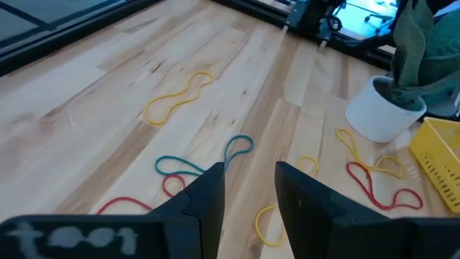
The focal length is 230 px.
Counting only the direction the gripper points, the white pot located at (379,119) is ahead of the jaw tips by 269mm.
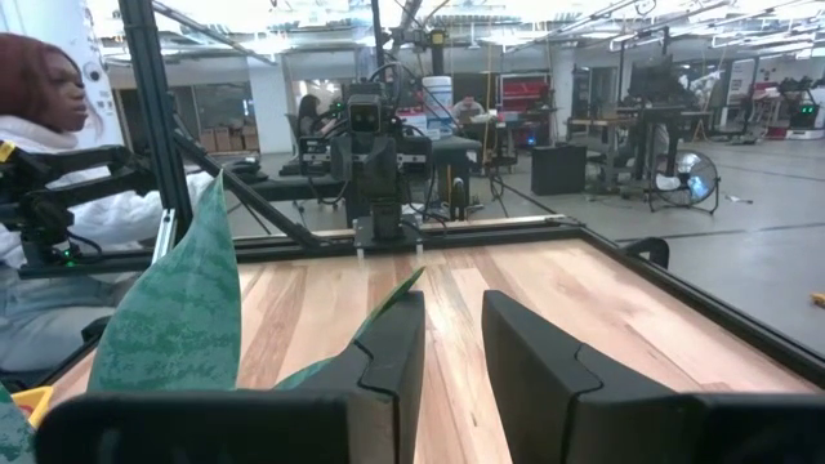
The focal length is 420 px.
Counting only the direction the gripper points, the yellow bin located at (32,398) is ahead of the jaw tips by 156mm.
